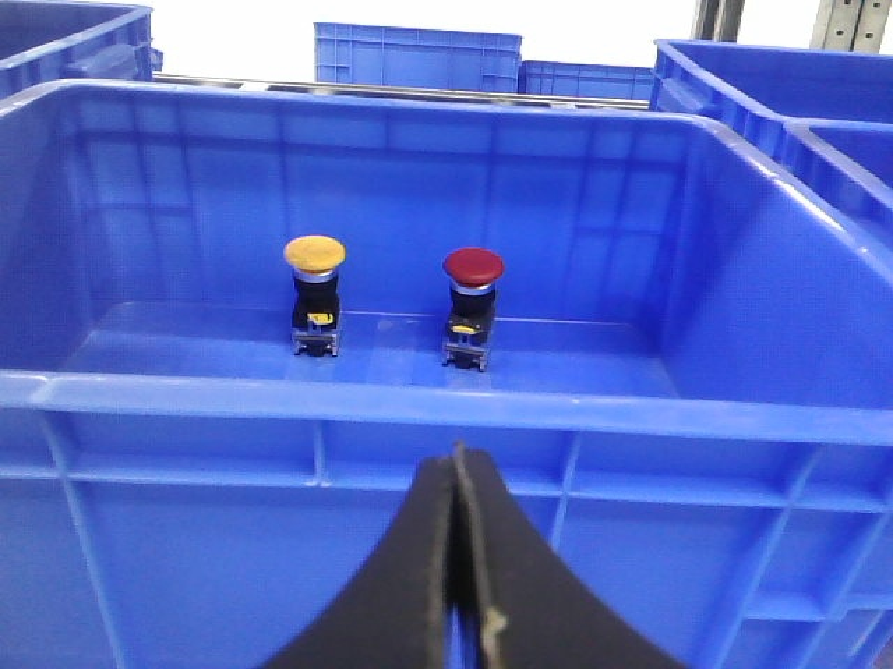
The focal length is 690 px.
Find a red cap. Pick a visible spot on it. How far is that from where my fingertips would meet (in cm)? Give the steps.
Where the fingertips would meet: pixel (459, 507), depth ≈ 11.7 cm
Red cap: pixel (472, 265), depth ≈ 43.8 cm
Forward = object depth − fingertip depth = 43.8 − 11.7 = 32.1 cm
Right of the fingertips ≈ 1.6 cm
Down from the fingertips ≈ -6.6 cm
Total distance = √(forward² + right² + down²) = √(32.1² + 1.6² + (-6.6)²) = 32.8 cm
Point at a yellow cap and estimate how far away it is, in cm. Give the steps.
Pixel: (317, 254)
Opposite edges: (283, 254), (345, 254)
Size in pixels = 345 − 283 = 62 px
Physical size ≈ 3.8 cm
Depth = focal length × physical size / size in pixels = 690 × 3.8 / 62 = 42.3 cm
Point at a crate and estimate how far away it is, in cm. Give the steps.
Pixel: (355, 55)
Opposite edges: (315, 51), (520, 64)
Size in pixels = √((520 − 315)² + (64 − 51)²) = 205 px
Physical size ≈ 41.9 cm
Depth = focal length × physical size / size in pixels = 690 × 41.9 / 205 = 141.0 cm
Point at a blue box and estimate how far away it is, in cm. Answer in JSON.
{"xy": [593, 84], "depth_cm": 160.5}
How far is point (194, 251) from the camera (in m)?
0.49
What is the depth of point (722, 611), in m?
0.23
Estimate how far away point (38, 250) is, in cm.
40.7
